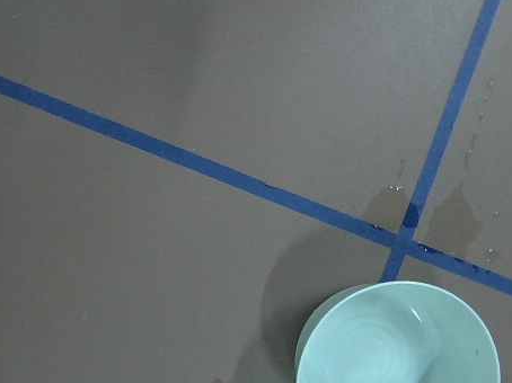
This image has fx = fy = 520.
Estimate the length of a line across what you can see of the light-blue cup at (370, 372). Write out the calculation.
Actual span: about 11.5 cm
Edge pixels: (297, 372), (499, 372)
Span in the image = 499 - 297 = 202 px
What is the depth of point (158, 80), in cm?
32.7
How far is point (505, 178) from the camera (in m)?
0.340
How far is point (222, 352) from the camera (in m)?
0.336
